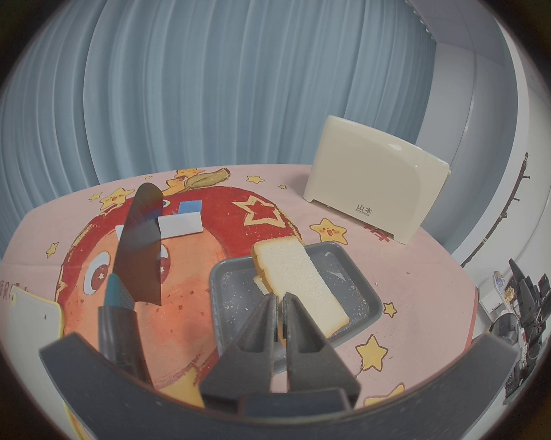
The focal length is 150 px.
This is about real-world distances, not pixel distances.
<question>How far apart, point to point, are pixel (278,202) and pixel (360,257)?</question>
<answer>163mm</answer>
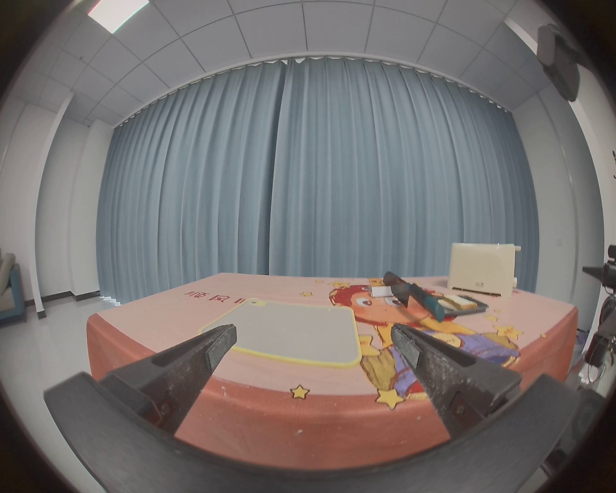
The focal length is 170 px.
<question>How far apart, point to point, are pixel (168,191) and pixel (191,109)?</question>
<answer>953mm</answer>
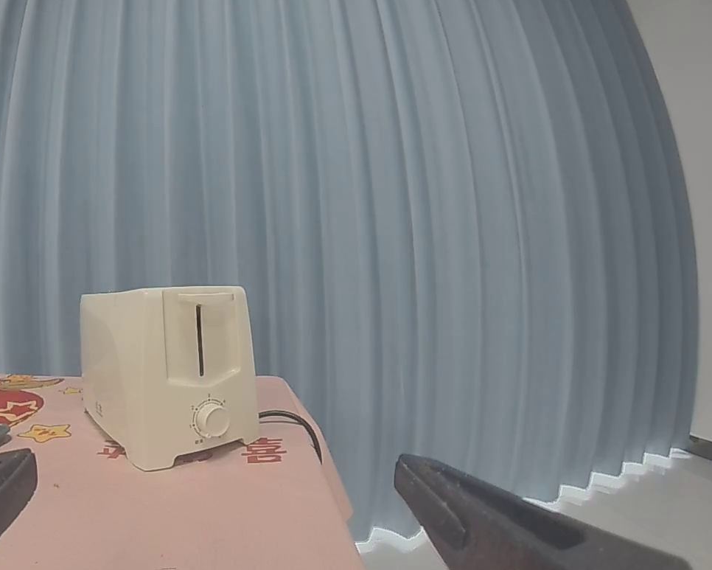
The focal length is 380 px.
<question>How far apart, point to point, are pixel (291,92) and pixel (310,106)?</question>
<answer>80mm</answer>
